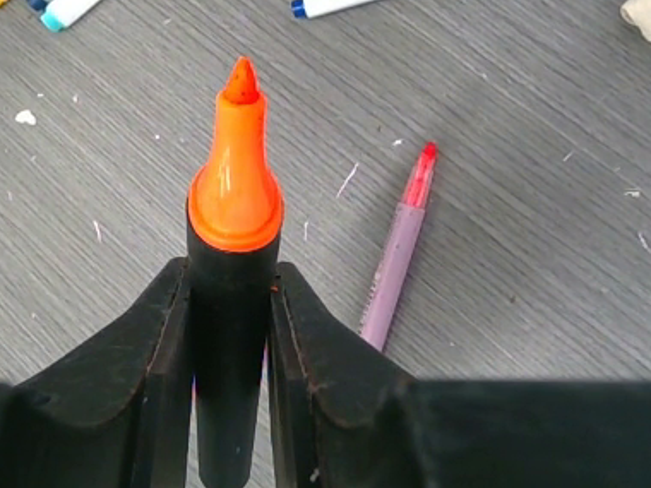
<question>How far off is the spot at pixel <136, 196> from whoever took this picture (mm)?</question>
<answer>About 290 mm from the camera.</answer>
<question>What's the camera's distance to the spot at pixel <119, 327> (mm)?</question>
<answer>It's 100 mm away.</answer>
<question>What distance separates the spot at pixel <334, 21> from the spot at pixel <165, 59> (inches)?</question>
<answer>Best guess: 3.0 in.</answer>
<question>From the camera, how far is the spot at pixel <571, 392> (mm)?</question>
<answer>Maybe 37 mm.</answer>
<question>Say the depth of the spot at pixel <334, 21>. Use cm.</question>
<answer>It's roughly 27.3 cm from the lens.</answer>
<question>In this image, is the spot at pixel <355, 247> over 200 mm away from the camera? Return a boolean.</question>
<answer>True</answer>
